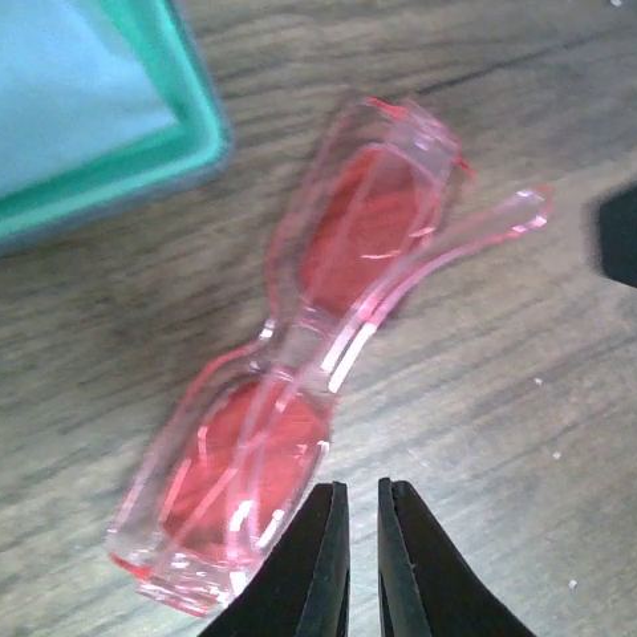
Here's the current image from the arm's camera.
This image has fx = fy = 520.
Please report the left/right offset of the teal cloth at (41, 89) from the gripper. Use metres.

0.077 metres left

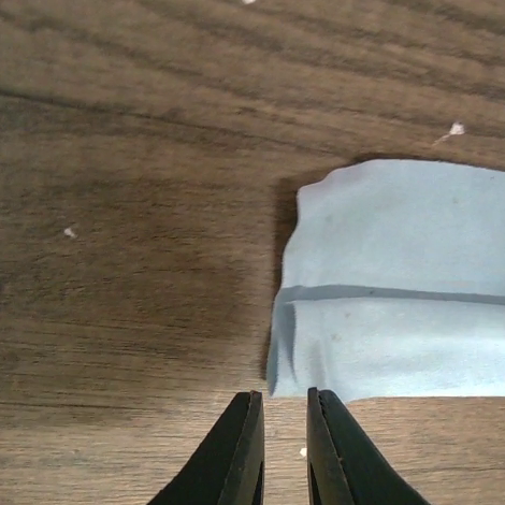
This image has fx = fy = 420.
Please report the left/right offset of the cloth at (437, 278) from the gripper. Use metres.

0.048 metres right

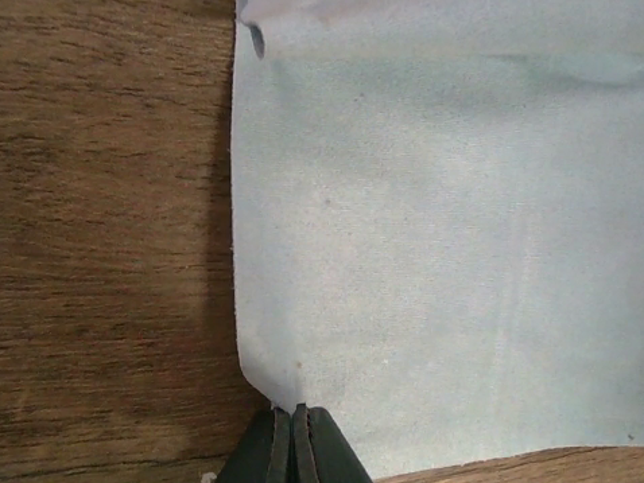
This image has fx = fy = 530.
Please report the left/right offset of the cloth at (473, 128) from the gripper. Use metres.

0.035 metres right

